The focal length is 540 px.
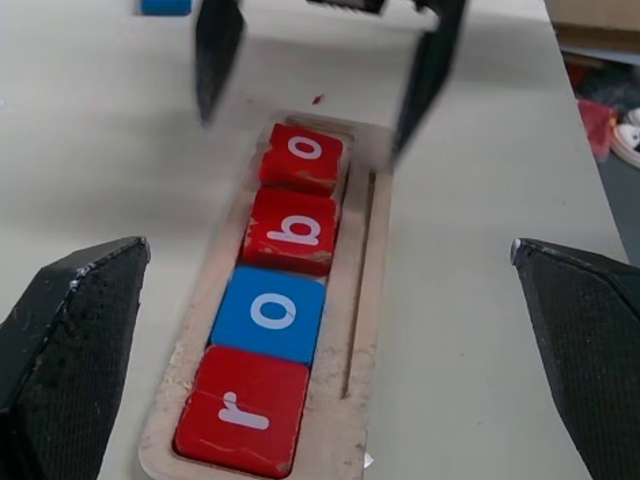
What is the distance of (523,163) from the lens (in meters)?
0.234

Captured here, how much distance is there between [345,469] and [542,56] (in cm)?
26.0

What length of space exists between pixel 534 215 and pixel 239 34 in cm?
13.7

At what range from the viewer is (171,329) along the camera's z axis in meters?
0.160

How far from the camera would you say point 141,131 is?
8.56 inches

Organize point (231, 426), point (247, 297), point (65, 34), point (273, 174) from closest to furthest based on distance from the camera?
point (231, 426)
point (247, 297)
point (273, 174)
point (65, 34)

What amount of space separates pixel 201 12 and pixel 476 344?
154 mm

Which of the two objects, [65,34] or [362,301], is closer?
[362,301]

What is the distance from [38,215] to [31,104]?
69 mm

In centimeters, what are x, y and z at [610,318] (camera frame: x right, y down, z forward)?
(3.9, 1.1, 7.5)

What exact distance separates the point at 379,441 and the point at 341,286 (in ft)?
0.159

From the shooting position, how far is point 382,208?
20.1 centimetres

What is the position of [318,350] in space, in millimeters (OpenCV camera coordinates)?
(-1, 32, 156)

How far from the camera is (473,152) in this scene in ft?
0.769

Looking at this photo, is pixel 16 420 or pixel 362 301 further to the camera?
pixel 362 301

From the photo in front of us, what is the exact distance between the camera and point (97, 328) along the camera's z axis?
75mm

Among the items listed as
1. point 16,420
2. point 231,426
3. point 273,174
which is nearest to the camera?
point 16,420

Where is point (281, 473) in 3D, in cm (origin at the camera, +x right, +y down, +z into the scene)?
(-0.9, 5.6, 12.9)

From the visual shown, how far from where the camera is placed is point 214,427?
0.132 metres

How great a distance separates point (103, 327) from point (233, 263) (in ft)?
0.319

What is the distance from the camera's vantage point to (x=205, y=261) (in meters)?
0.179

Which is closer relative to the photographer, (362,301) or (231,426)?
(231,426)

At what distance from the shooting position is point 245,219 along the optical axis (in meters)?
0.189
